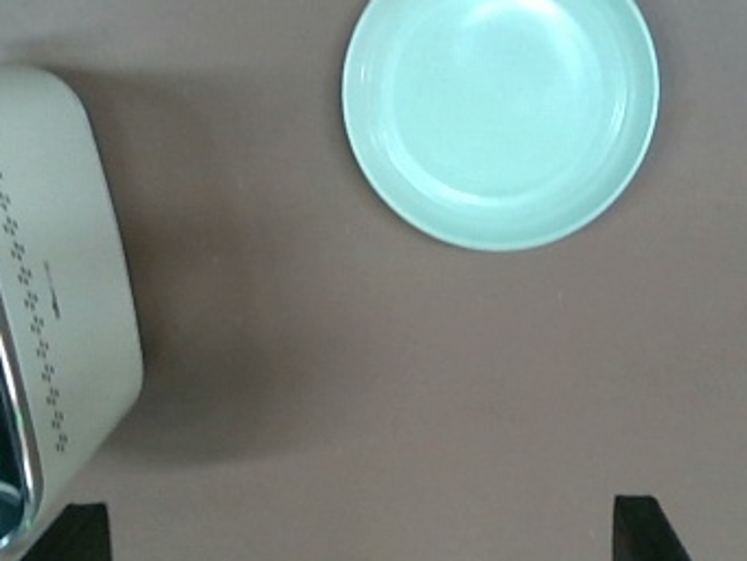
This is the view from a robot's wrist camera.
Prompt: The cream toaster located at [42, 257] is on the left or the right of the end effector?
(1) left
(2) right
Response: 1

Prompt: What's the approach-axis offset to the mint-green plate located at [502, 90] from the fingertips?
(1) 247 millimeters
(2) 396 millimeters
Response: 2

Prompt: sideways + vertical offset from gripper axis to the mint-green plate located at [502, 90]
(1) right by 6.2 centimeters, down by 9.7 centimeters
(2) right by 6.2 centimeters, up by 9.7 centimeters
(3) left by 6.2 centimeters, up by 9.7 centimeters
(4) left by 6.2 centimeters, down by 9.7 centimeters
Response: 2

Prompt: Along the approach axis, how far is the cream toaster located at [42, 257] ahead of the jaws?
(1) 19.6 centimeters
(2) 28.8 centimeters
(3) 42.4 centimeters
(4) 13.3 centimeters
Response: 2

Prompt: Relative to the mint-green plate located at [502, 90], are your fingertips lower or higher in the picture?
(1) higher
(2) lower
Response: 2

